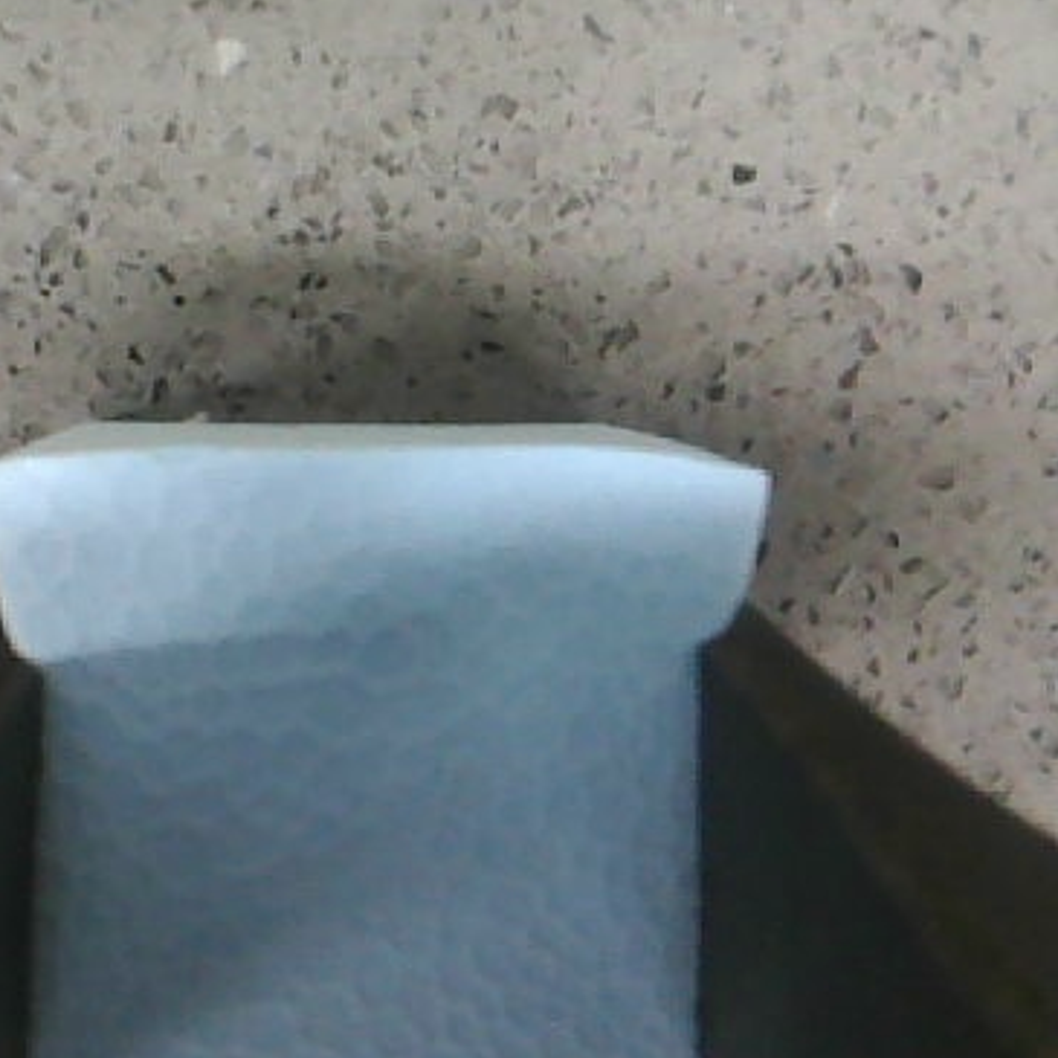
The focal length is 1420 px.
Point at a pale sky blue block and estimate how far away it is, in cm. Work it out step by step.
Location: (369, 824)
Opposite edges: (50, 778), (694, 778)
Size in pixels = 694 - 50 = 644 px
Real size ~ 4.7 cm
Distance = focal length * real size / size in pixels = 1420 * 4.7 / 644 = 10.4 cm
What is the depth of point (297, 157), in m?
0.168
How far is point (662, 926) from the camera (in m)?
0.105
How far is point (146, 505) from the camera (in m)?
0.102
